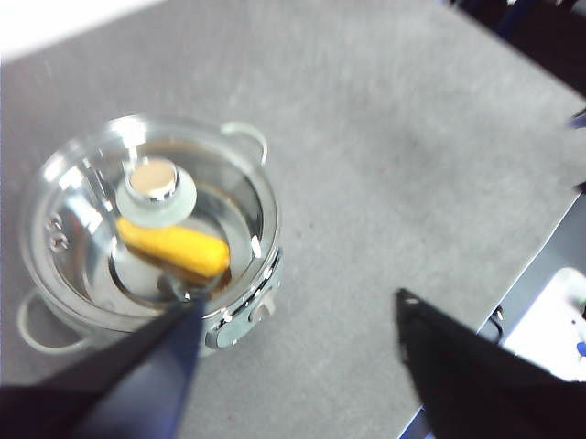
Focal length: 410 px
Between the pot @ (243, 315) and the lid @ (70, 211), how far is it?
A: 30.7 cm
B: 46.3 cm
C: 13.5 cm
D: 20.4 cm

D: 20.4 cm

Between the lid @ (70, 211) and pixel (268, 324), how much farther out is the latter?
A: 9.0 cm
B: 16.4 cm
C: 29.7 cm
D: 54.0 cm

A: 9.0 cm

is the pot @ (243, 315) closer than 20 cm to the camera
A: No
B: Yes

A: No

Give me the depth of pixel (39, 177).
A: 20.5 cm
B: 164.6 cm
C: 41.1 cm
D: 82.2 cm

C: 41.1 cm

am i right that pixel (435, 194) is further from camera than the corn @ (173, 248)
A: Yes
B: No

A: Yes

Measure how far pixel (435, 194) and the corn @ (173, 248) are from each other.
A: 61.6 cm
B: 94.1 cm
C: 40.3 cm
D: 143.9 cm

C: 40.3 cm

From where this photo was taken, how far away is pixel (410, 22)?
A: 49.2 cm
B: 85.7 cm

B: 85.7 cm

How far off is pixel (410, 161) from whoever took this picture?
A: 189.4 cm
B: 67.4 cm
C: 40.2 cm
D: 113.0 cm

B: 67.4 cm

